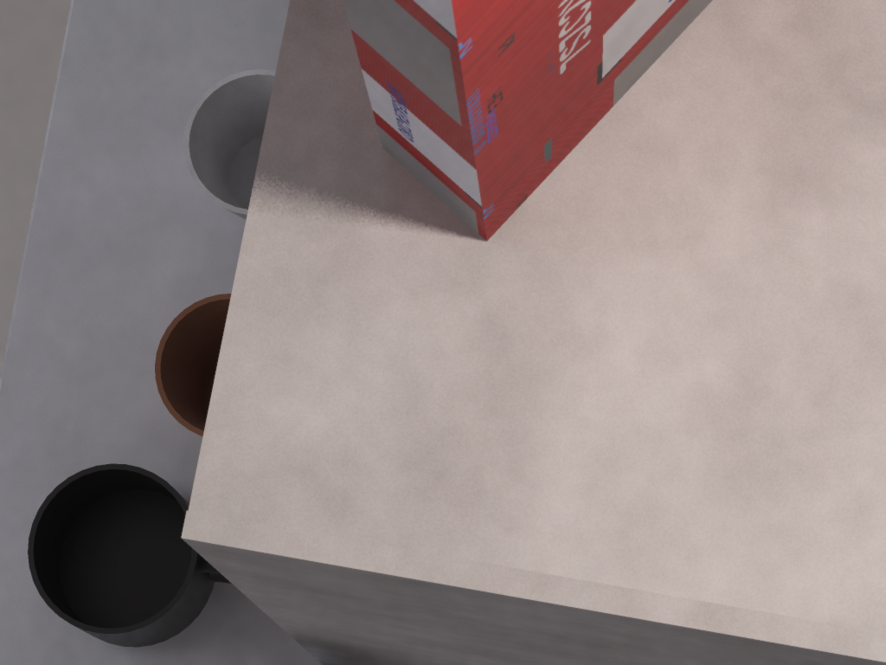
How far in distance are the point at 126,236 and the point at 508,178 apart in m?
0.674

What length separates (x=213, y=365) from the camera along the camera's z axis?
1.603 m

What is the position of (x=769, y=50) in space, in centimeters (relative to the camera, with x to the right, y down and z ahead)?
(12.1, -10.4, 105.2)

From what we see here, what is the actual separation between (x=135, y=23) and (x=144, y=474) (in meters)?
0.290

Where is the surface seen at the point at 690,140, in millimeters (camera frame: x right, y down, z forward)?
(91, -71, 1047)

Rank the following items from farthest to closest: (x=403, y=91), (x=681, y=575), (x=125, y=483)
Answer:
(x=125, y=483)
(x=681, y=575)
(x=403, y=91)

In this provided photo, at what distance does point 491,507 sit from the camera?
102.4 centimetres

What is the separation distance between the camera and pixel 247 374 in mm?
1038

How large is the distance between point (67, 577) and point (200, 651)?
85mm

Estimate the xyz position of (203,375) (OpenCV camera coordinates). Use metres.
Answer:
(-0.135, 0.024, 1.597)

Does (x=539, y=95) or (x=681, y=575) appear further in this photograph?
(x=681, y=575)

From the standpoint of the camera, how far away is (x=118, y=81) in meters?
1.652

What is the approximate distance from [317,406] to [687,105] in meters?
0.176

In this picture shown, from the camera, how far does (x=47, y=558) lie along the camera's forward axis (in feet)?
5.114

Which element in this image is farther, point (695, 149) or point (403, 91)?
point (695, 149)

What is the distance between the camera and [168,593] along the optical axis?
1.588m

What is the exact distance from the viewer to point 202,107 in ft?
5.131

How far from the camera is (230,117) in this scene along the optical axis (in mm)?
1598

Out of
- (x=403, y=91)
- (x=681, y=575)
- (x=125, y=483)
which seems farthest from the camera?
(x=125, y=483)

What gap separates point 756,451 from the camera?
3.357 ft

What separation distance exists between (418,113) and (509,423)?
0.143 m

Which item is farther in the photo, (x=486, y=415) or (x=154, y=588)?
(x=154, y=588)

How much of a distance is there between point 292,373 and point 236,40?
25.48 inches
